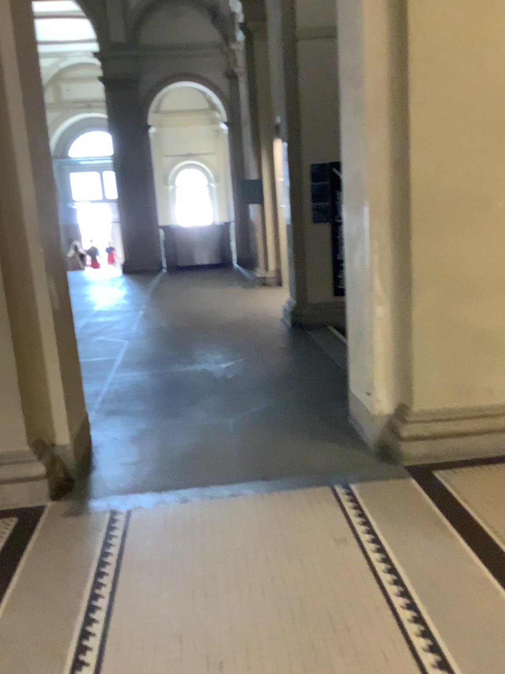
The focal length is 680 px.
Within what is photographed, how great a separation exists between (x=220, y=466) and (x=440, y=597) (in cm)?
173

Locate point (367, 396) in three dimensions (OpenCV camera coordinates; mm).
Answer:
(687, 353, 4031)

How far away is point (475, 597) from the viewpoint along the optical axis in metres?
2.45

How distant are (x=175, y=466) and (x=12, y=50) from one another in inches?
92.7

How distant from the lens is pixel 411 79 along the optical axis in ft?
11.2

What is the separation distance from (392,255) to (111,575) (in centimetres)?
217

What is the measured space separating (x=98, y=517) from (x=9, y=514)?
486 millimetres

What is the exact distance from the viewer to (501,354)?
369 centimetres

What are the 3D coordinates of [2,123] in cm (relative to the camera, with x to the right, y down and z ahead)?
(-119, -101, 326)

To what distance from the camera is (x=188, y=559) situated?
2.89 m

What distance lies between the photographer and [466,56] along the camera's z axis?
336cm

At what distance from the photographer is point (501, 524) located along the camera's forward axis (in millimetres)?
2966

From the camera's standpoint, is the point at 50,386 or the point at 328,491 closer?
the point at 328,491

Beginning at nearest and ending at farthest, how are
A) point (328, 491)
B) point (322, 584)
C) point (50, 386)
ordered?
1. point (322, 584)
2. point (328, 491)
3. point (50, 386)

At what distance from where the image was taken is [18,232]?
3380 millimetres

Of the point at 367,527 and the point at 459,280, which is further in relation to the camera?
the point at 459,280

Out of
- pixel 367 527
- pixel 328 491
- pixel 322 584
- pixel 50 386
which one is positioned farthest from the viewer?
pixel 50 386

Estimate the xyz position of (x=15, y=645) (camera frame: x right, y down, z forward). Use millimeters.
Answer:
(-842, 1095, 2411)

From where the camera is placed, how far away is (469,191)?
3484 millimetres

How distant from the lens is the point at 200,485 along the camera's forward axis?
3669 millimetres

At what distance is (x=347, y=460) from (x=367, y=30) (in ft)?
7.65

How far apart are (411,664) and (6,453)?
2355 millimetres

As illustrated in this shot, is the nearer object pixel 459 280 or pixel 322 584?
pixel 322 584
